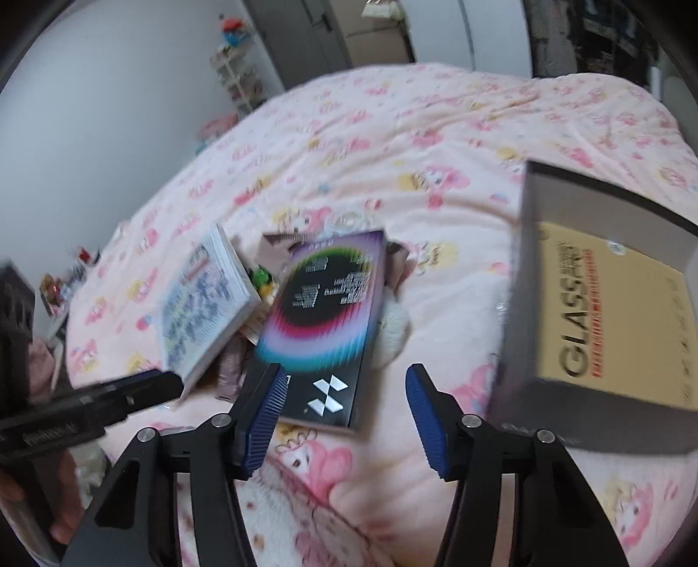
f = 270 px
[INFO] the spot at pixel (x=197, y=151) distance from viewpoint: 169.9 cm
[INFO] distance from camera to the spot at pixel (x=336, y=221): 35.3 cm
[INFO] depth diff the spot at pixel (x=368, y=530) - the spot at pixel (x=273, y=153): -44.0 cm
